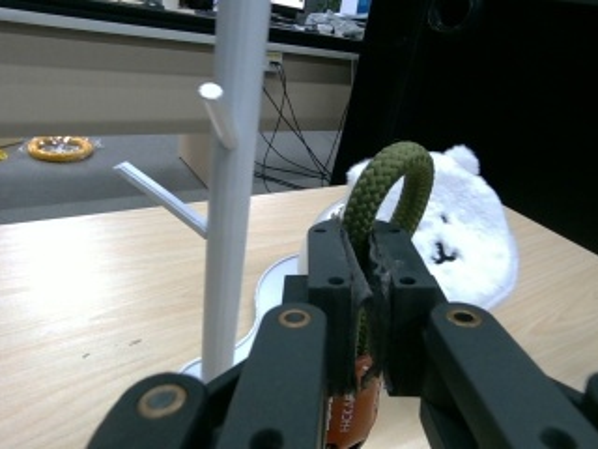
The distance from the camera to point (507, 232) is 0.309 m.
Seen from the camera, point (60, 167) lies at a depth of 1.994 m.
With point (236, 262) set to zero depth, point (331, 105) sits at 1.707 m.
